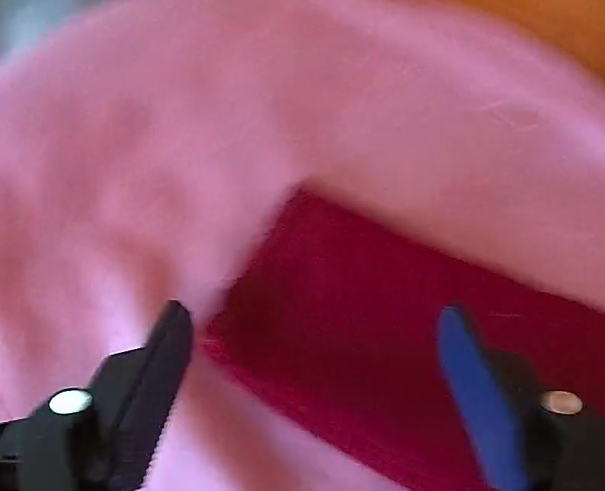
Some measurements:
Operator: Estimate the camera's range to the pink blanket @ <89, 180>. Report lengths in cm. Leave out the unit. Don't guess: give "not visible" if it isn't shown.
Robot: 22.8
Operator: Can you tell how far pixel <541, 426> is from the camera, in cm? Leave out the unit.
Robot: 7.4
